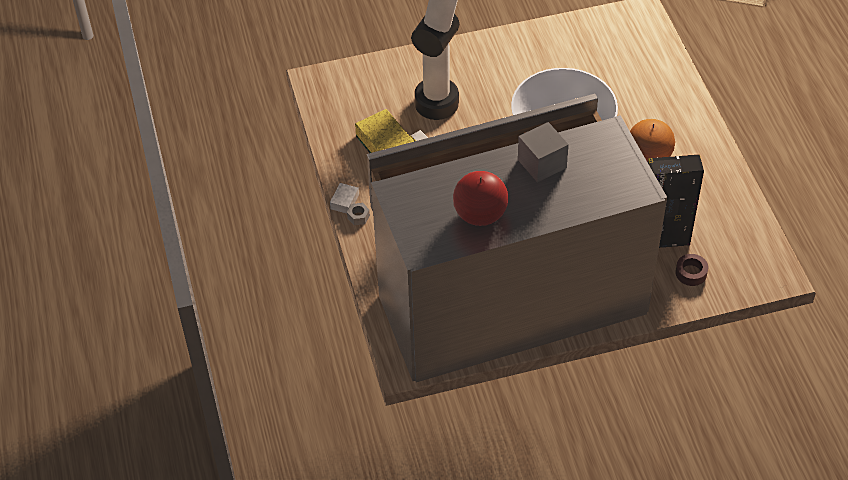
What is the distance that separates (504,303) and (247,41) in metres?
1.93

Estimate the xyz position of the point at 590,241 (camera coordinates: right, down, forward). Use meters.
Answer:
(0.238, 0.002, 2.214)

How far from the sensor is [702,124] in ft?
8.73

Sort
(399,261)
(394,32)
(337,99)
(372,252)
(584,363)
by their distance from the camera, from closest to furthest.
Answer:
(399,261) < (372,252) < (337,99) < (584,363) < (394,32)

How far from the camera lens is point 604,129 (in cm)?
228.2

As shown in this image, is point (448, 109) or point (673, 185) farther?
point (448, 109)

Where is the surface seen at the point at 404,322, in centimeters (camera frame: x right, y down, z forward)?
(-2.9, 12.1, 227.3)

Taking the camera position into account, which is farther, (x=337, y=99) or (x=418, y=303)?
(x=337, y=99)

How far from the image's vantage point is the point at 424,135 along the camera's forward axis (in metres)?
2.62

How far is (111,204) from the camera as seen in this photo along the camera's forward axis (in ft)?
12.05

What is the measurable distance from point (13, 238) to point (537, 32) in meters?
1.46

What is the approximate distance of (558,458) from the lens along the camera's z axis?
3.23 metres

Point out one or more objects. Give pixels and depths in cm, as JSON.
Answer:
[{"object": "block", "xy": [344, 197], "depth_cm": 255.1}]

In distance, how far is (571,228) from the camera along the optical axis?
217.4cm

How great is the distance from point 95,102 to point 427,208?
1897 mm

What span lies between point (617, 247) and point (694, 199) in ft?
0.73

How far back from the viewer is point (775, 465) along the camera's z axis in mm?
3206

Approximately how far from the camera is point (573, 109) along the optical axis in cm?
233.6
